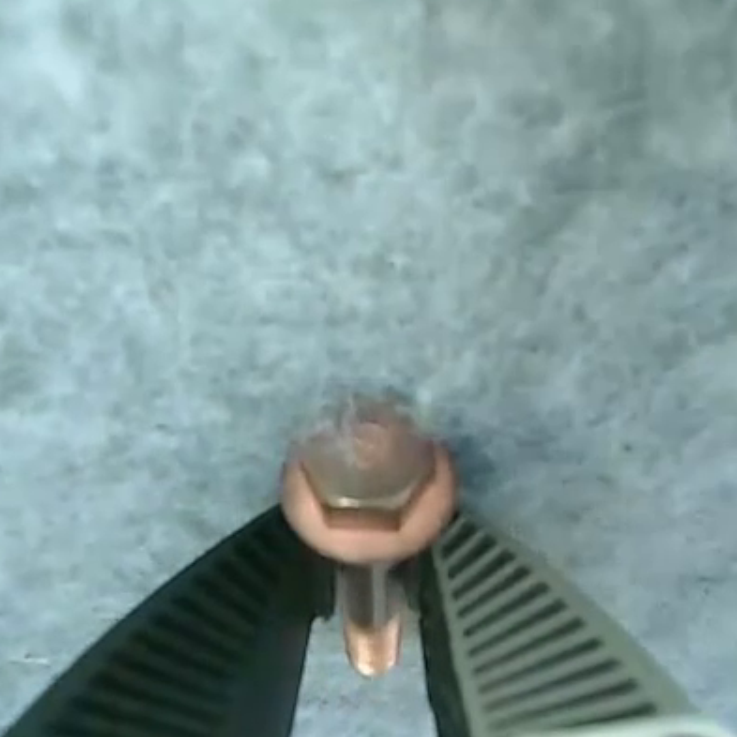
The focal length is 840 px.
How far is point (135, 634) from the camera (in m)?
0.093
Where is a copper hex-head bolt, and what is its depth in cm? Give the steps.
Pixel: (370, 482)
Opposite edges: (325, 554), (455, 496)
Size in the image = sqrt((455 - 325)**2 + (554 - 496)**2) = 142 px
True size ~ 1.8 cm
Depth = focal length * true size / size in the image = 840 * 1.8 / 142 = 10.6 cm
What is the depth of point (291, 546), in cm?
11.4
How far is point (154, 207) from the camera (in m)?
0.082
